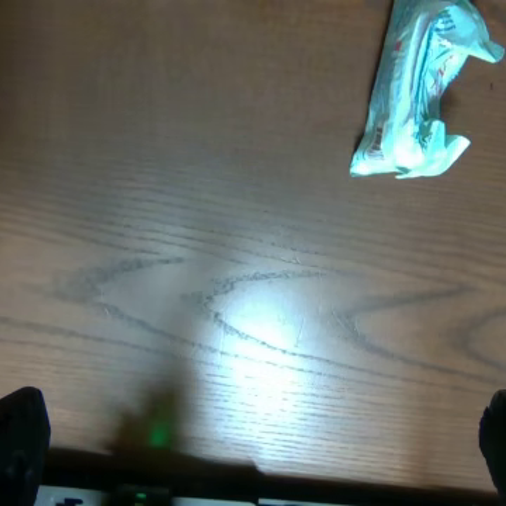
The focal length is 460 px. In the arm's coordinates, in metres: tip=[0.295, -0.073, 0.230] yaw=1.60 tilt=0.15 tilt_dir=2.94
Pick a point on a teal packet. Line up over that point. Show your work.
Teal packet: at (437, 34)
Spot straight below the gripper: (250, 198)
Gap right in the image: about 0.101 m
Gap up in the image: about 0.100 m
Image right, in the arm's axes = (cos(yaw), sin(yaw)) = (cos(1.60), sin(1.60)) = (-0.029, 1.000)
Image up, in the arm's axes = (-sin(yaw), cos(yaw)) = (-1.000, -0.029)
Move = gap right * image right + gap up * image up = 0.101 * (-0.029, 1.000) + 0.100 * (-1.000, -0.029) = (-0.103, 0.098) m
Goal = tip + move = (0.295, -0.073) + (-0.103, 0.098) = (0.192, 0.025) m
Distance to move = sqrt((-0.103)^2 + 0.098^2) = 0.142 m
Lined up to begin with (within 0.02 m)? 0.142 >= 0.02, so no
